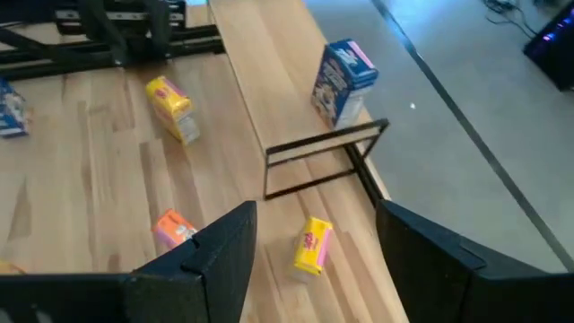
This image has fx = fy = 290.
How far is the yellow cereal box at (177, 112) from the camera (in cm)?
53.7
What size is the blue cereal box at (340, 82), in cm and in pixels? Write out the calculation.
Real size: about 12.1 cm
Opposite edges: (323, 118), (358, 47)
Apparent size = sqrt((358 - 323)^2 + (118 - 47)^2) = 79 px
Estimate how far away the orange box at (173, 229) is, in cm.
37.3
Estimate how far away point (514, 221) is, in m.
1.60
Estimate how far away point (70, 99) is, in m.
0.61
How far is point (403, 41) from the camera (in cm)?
223.8
